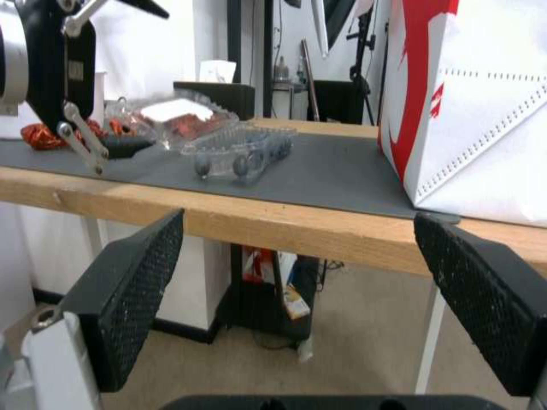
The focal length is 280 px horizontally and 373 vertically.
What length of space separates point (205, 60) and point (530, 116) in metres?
0.949

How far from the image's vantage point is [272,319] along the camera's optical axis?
1254mm

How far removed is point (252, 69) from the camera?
1.343 meters

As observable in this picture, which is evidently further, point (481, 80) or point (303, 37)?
point (303, 37)

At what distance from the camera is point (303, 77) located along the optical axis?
2660mm

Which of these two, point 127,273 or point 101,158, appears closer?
point 127,273

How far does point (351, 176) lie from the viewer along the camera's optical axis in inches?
14.19

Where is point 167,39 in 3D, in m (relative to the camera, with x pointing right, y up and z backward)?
(-0.359, 0.425, -0.923)

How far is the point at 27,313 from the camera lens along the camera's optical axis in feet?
4.492

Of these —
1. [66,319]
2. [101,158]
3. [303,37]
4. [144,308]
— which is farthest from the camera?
[303,37]

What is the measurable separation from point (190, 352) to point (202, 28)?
96.4cm

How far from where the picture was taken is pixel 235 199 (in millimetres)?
287

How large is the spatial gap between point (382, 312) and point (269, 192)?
4.283 ft

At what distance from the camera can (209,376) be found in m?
1.094

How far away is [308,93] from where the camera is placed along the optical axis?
268.3 cm

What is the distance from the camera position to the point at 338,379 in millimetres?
1095

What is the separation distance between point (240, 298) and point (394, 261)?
115.4 cm

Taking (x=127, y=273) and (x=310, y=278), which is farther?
(x=310, y=278)

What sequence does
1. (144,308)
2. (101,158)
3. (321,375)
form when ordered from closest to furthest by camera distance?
(144,308), (101,158), (321,375)

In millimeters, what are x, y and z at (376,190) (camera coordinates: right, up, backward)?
(116, 14, -313)

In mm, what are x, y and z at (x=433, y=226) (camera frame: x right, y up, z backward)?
(63, -6, -108)

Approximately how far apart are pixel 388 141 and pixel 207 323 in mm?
1036

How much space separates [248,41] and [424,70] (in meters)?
1.112
